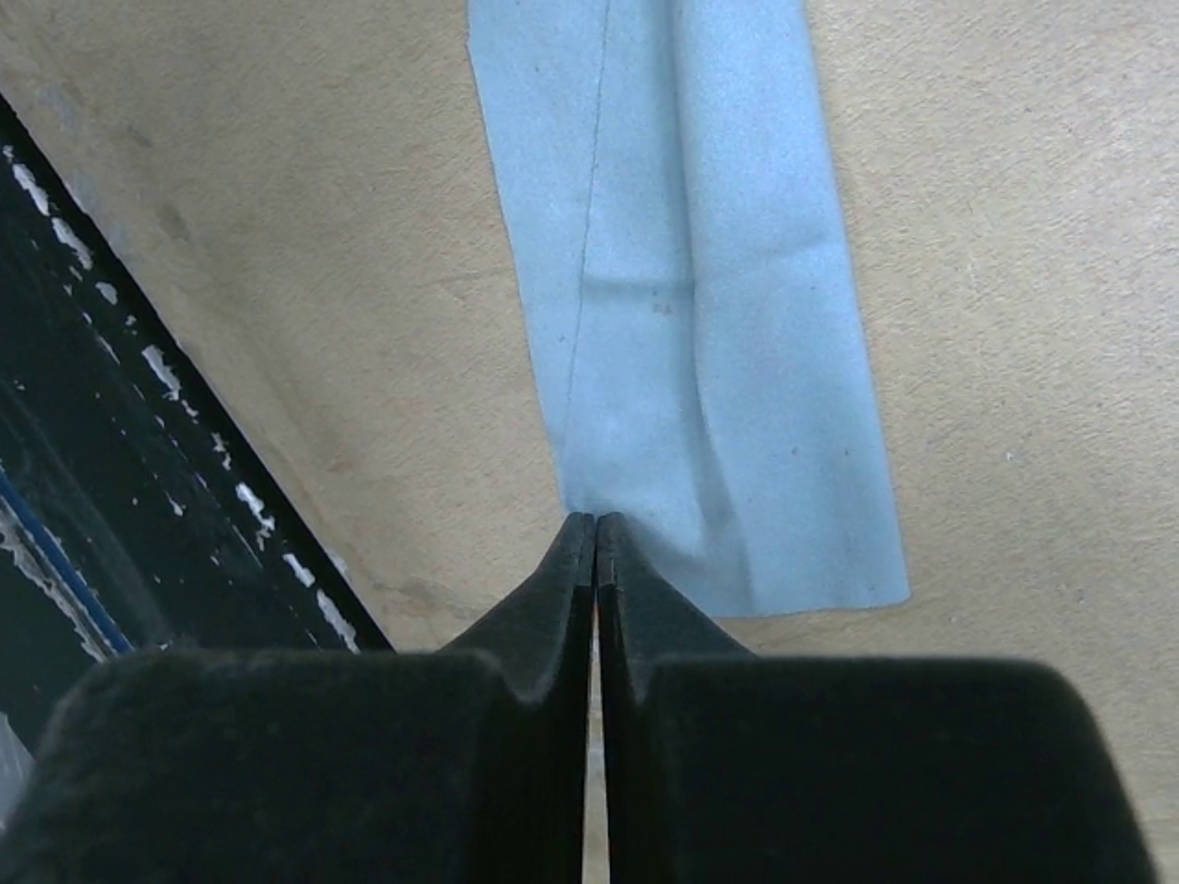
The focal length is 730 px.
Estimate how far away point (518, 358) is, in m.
0.150
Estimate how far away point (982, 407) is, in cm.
13.1
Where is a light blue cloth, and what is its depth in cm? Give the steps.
Location: (660, 157)
Endpoints: (529, 329), (850, 270)
Apparent size = sqrt((850 - 529)**2 + (329 - 270)**2) = 326 px
True size ~ 6.3 cm
Depth = focal length * true size / apparent size = 730 * 6.3 / 326 = 14.1 cm
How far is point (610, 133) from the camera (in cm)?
13.5
